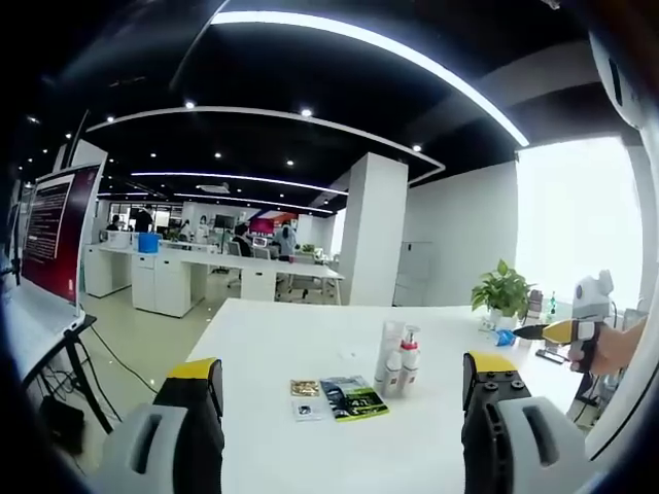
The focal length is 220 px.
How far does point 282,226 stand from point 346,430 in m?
4.637

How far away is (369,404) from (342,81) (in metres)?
2.522

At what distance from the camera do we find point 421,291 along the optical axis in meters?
3.349

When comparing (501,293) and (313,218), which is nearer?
(501,293)

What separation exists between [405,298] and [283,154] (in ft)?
11.296

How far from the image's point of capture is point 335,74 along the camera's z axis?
5.211 ft

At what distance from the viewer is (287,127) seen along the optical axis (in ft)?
8.921

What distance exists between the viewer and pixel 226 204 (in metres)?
4.979

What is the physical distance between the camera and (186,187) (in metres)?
4.471

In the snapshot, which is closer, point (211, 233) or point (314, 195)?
point (211, 233)

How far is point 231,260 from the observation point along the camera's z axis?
8.518ft

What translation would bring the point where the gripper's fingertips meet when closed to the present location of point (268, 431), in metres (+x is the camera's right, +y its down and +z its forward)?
(-0.118, 0.241, 0.148)

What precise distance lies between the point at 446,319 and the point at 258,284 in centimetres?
193.9

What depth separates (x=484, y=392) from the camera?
0.197ft

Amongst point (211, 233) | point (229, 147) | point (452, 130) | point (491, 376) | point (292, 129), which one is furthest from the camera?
point (211, 233)

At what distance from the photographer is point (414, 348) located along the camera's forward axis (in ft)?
1.445

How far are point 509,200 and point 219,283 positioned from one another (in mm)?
5224

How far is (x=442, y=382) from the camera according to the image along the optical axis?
1.557 ft

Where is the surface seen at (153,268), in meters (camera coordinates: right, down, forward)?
(-2.201, 0.087, 1.895)

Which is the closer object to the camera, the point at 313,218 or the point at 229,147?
the point at 229,147

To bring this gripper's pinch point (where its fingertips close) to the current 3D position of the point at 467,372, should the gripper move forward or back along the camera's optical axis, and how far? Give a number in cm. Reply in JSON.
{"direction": "back", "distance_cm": 3.9}

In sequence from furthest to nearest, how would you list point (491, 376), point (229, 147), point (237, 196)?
point (237, 196) → point (229, 147) → point (491, 376)

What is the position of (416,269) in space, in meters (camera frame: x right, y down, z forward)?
(1.284, 0.139, 3.450)

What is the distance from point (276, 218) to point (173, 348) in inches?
175.68

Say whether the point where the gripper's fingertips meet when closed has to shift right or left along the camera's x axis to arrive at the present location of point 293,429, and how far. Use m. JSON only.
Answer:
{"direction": "left", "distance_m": 0.076}

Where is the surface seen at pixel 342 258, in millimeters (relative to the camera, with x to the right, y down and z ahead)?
(53, -29, 3315)

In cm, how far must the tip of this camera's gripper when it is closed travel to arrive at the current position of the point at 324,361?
50.5
